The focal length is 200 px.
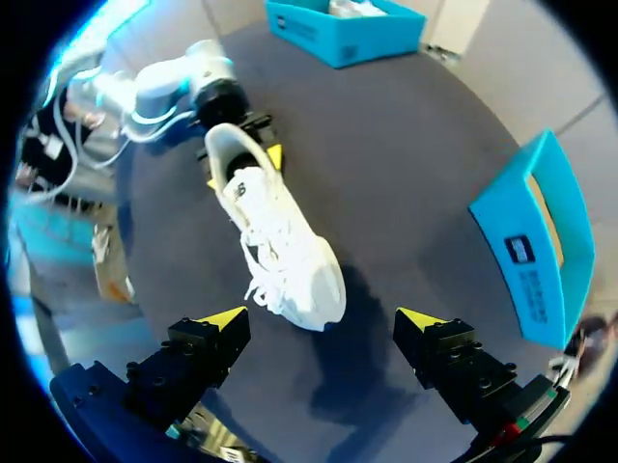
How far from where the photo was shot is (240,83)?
0.35 meters

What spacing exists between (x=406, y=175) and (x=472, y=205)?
0.452ft

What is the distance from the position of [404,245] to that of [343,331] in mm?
156

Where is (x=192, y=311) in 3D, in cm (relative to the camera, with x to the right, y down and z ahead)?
(-22.5, 12.8, 28.4)

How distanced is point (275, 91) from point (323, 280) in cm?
38.8

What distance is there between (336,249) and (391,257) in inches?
3.24

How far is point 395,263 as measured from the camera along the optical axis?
285 mm

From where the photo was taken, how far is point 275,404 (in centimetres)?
25.8

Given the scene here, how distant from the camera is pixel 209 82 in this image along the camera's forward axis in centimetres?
22.7

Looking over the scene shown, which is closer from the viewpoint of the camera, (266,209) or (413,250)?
(266,209)

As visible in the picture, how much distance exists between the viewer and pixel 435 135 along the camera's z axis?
312mm

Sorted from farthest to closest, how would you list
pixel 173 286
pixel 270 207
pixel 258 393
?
1. pixel 173 286
2. pixel 258 393
3. pixel 270 207

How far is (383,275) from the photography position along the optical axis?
28.3 cm

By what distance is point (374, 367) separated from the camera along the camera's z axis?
264 millimetres

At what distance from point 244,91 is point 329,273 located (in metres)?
0.43

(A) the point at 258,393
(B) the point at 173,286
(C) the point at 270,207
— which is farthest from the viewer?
(B) the point at 173,286

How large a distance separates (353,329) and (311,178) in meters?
0.24

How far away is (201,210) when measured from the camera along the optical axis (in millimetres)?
308

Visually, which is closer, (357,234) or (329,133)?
(357,234)

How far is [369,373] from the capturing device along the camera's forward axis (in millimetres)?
263

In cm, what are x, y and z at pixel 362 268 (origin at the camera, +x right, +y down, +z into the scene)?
(5.8, 4.5, 28.6)

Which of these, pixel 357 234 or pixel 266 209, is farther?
pixel 357 234

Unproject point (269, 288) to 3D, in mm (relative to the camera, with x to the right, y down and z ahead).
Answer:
(-55, 55, 206)
